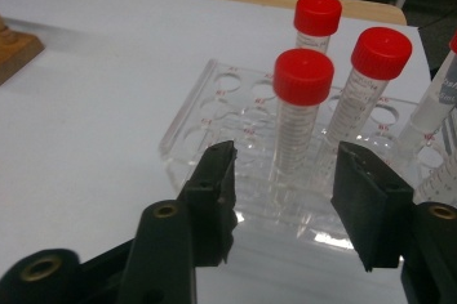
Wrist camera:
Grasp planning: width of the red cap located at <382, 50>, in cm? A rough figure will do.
~2 centimeters
